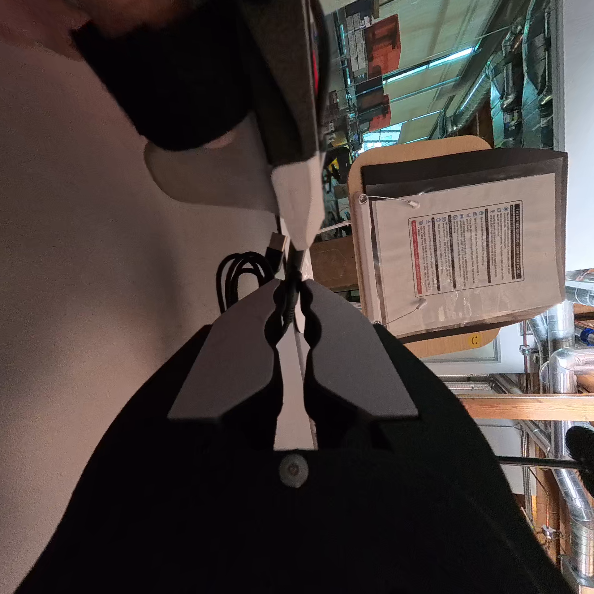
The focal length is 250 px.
<question>From this vantage point, how far off is the spot at pixel (146, 399)? No need to be exact.</question>
<answer>around 7cm</answer>
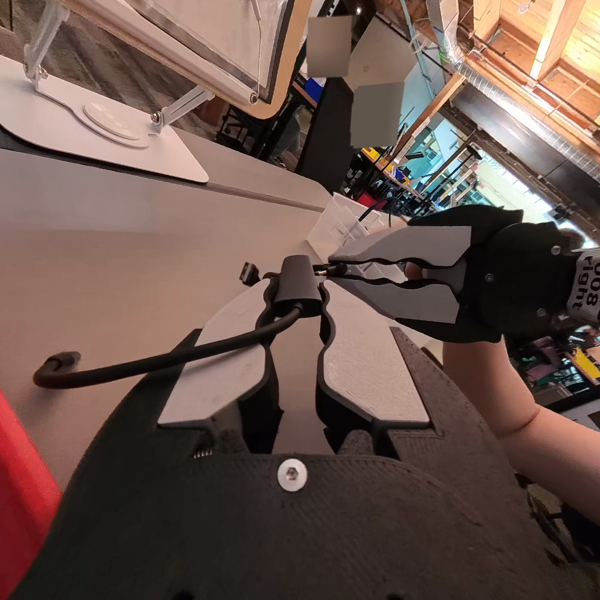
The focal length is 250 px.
<question>From this vantage point, how far off is the dark grey hub at pixel (293, 276)? No need to be exact.</question>
<answer>around 13cm</answer>
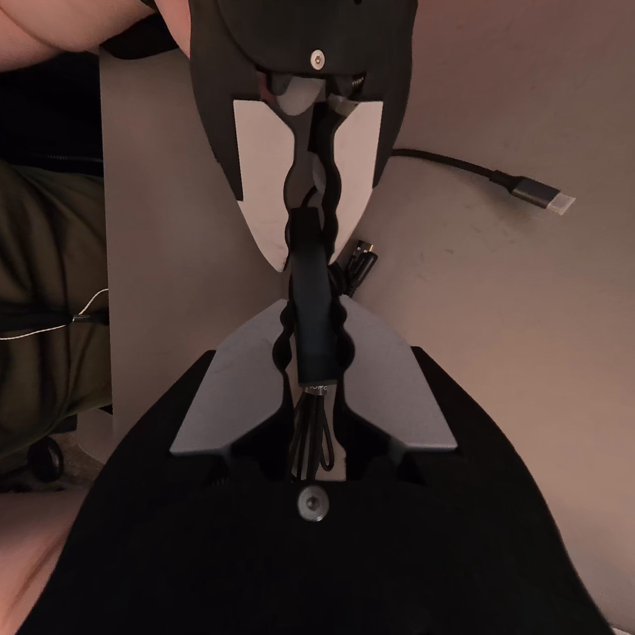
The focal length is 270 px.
<question>From this vantage point, how far off is the spot at pixel (162, 193)? No need to be exact.</question>
<answer>around 26cm</answer>
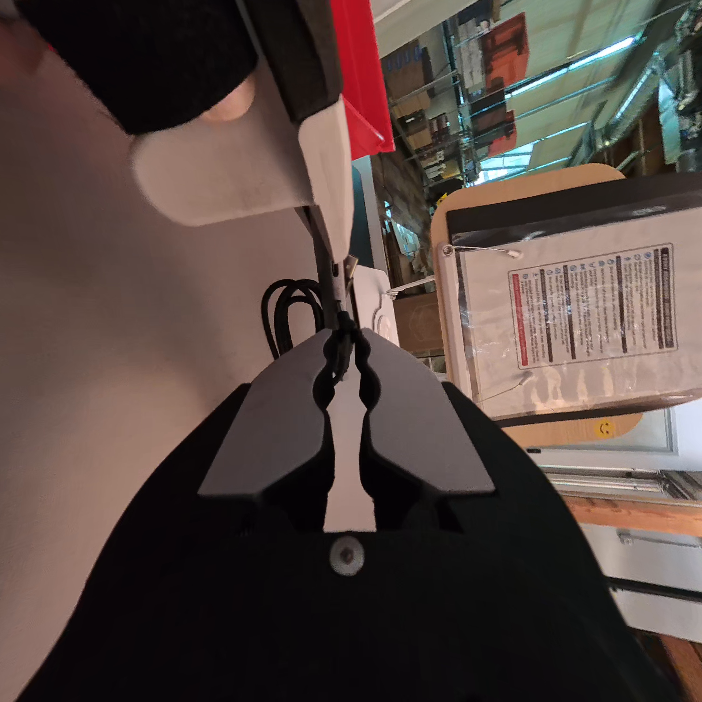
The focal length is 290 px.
<question>From this vantage point, how far off is the printed sheet at pixel (569, 304)? No need to be exact.</question>
<answer>around 37cm</answer>
